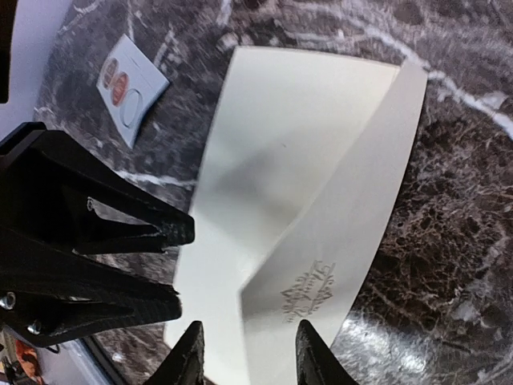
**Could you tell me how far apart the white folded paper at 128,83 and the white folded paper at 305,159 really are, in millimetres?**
179 millimeters

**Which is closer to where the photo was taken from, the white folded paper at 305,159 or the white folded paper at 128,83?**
the white folded paper at 305,159

